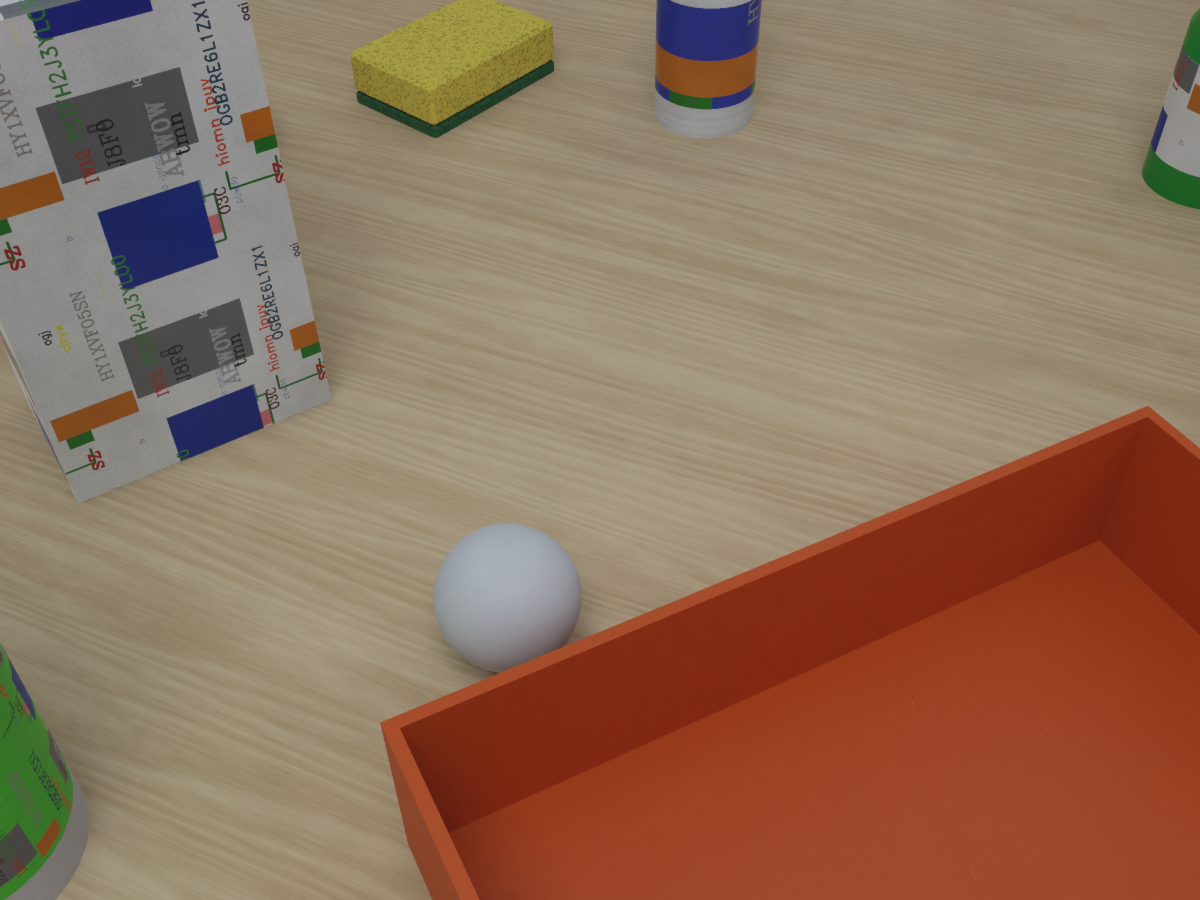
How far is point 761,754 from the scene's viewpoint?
0.356 meters

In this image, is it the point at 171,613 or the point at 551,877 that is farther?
the point at 171,613

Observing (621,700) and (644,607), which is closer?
(621,700)

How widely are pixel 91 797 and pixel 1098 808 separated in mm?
274

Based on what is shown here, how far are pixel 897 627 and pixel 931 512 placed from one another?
0.163 feet

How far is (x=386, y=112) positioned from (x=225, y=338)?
225 millimetres

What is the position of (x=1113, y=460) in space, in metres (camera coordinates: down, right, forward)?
(0.003, 0.153, 0.381)

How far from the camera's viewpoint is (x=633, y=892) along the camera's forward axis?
327 millimetres

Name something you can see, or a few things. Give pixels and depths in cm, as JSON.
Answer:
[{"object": "sponge", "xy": [453, 64], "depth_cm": 59.5}]

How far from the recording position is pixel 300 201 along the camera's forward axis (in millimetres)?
563

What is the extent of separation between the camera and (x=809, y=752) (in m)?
0.356

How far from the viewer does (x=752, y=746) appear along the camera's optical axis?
14.09 inches

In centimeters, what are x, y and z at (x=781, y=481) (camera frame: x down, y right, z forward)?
(1.1, 6.2, 43.6)

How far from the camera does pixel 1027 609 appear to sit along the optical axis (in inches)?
15.41

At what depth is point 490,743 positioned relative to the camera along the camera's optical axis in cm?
32.2

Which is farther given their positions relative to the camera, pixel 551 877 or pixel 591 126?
pixel 591 126

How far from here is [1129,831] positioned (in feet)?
1.109

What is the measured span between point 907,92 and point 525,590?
1.268 ft
